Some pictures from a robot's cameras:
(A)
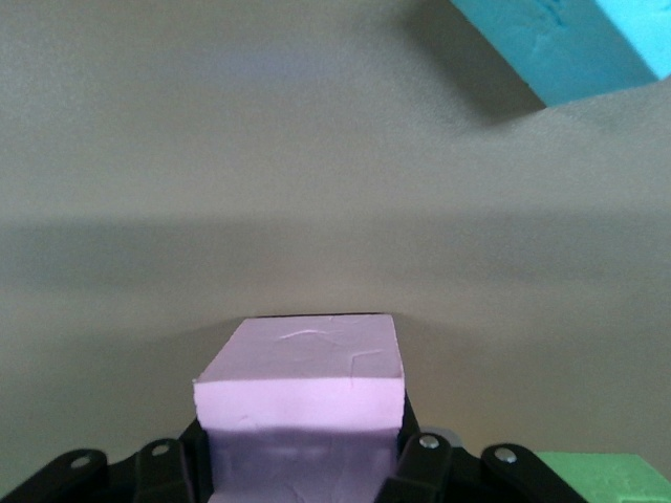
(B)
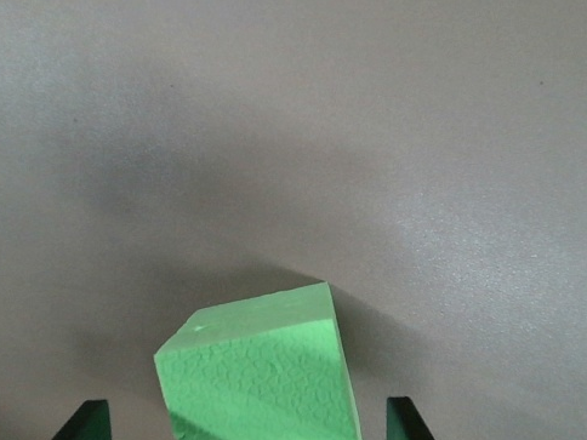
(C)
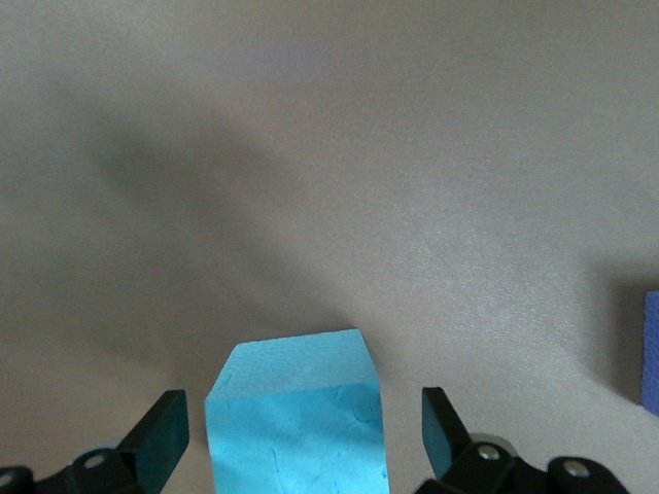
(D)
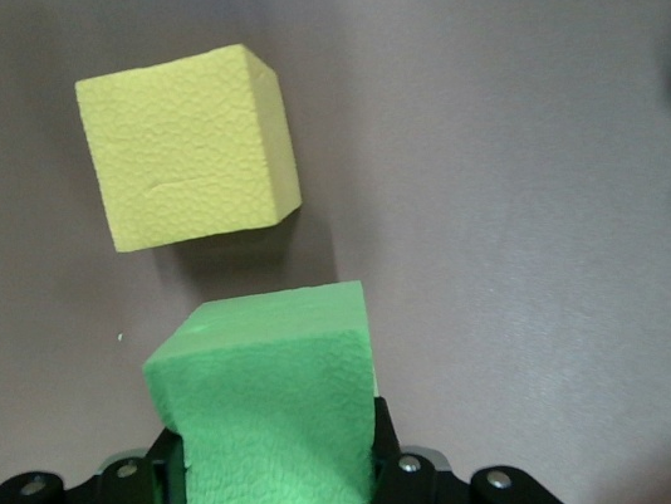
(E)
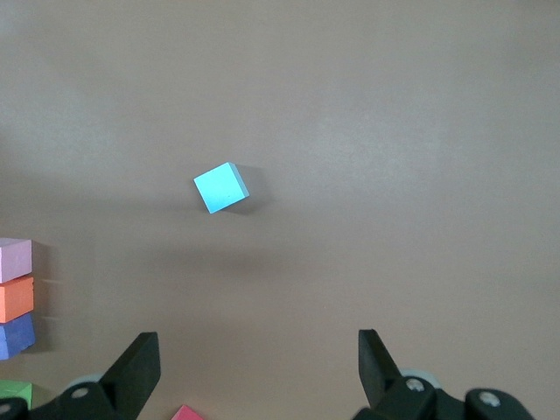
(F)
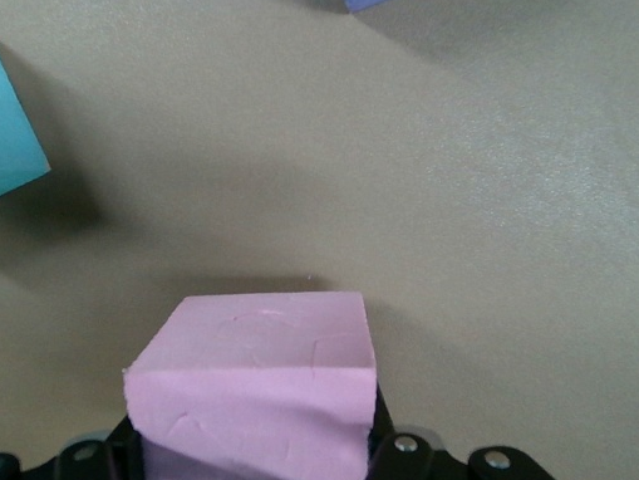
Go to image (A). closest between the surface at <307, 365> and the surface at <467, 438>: the surface at <307, 365>
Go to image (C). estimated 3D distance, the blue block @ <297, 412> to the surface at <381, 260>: 3.2 inches
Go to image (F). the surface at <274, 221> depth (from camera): 7.7 inches
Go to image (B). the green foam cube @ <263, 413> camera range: 5.8 inches
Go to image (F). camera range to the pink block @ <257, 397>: 4.6 inches
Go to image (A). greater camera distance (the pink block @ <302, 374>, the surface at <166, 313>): the surface at <166, 313>
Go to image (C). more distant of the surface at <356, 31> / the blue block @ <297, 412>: the surface at <356, 31>
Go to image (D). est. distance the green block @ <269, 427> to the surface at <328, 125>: 5.3 inches
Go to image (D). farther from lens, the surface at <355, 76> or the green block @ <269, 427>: the surface at <355, 76>
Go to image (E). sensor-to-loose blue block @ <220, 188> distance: 19.9 inches
